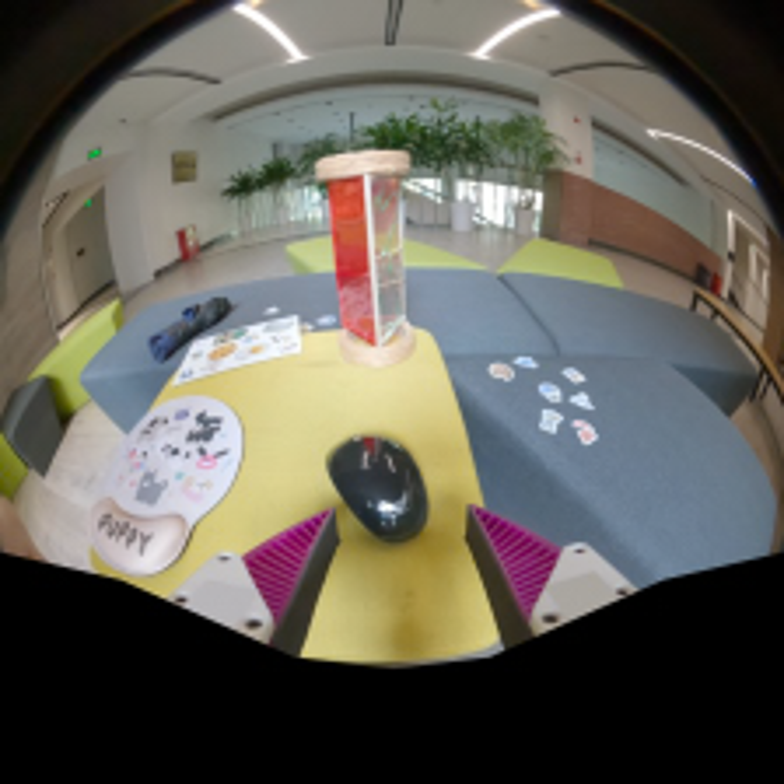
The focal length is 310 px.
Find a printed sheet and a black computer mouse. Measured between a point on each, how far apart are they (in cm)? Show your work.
Printed sheet: at (169, 463), depth ≈ 24.9 cm
Black computer mouse: at (379, 484), depth ≈ 19.6 cm
Difference in the image plane ≈ 22.4 cm
Depth difference = 24.9 − 19.6 = 5.3 cm
Total distance = √(difference in the image plane² + depth difference²) = √(22.4² + 5.3²) = 23.0 cm
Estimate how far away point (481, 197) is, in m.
3.62
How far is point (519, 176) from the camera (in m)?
3.26
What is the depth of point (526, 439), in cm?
33.5
